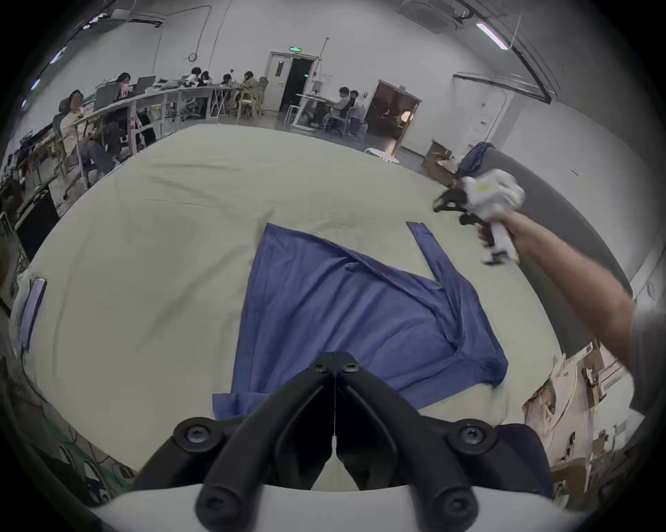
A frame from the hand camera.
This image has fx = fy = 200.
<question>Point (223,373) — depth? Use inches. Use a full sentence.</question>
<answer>The camera sees point (223,373) at a depth of 8 inches.</answer>
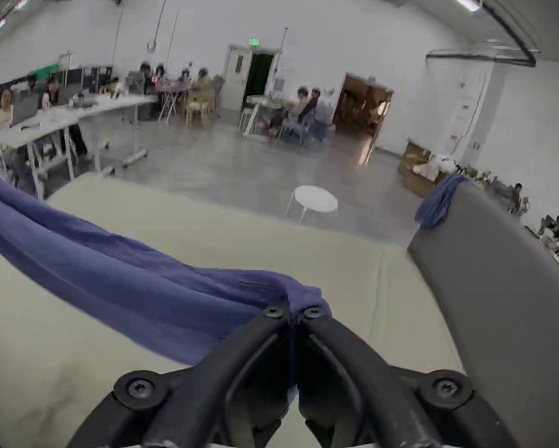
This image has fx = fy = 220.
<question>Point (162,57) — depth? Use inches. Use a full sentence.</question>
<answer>The camera sees point (162,57) at a depth of 189 inches.</answer>
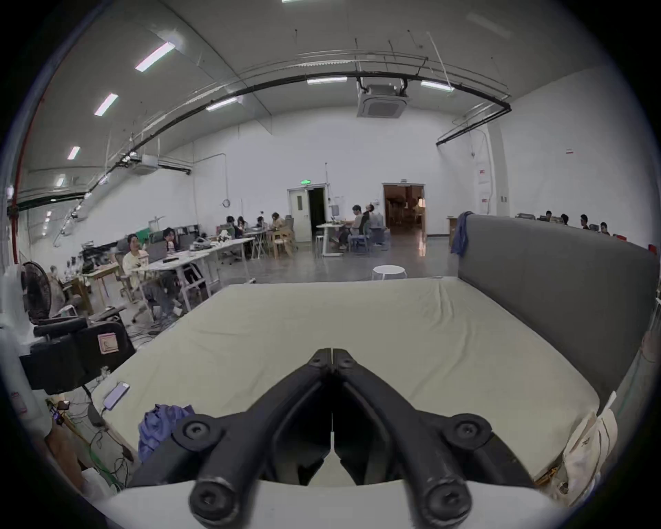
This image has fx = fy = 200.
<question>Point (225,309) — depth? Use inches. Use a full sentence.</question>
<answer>The camera sees point (225,309) at a depth of 45 inches.</answer>
